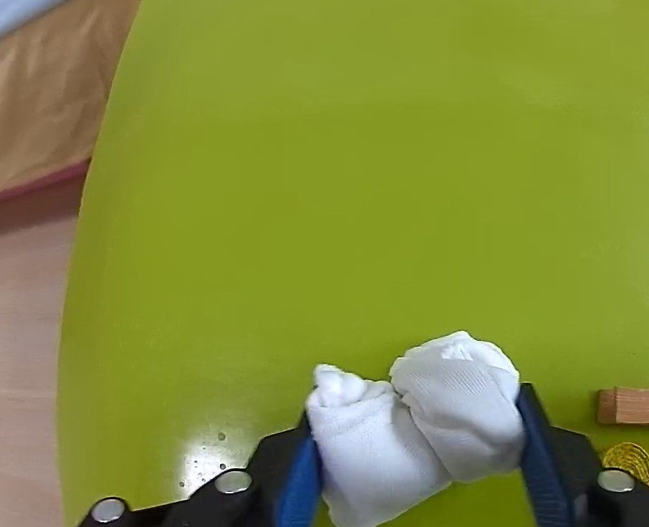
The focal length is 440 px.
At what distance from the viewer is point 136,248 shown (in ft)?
0.553

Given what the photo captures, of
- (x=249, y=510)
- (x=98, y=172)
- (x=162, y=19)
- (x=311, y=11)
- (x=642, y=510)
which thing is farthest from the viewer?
(x=162, y=19)

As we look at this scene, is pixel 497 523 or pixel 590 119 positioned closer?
pixel 497 523

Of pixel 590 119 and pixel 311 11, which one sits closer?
pixel 590 119

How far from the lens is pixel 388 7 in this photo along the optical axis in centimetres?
21.5

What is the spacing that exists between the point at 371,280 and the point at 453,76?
0.109 metres

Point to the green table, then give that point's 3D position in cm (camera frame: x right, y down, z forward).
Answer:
(419, 127), at (3.7, -5.7, 17.4)

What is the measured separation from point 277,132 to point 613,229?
0.469 ft

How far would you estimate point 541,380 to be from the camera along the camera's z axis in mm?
125

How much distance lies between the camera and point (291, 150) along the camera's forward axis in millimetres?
177

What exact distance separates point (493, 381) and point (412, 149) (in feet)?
0.340

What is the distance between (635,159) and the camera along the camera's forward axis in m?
0.156

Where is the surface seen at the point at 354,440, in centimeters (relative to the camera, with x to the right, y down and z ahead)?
(0.6, 4.2, 9.9)

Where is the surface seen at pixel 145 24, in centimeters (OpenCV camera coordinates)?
(-12.9, -15.7, 24.8)

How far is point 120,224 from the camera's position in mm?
176

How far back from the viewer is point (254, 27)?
22.0 centimetres

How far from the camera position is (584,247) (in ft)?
0.466

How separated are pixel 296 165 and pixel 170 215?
2.17 inches
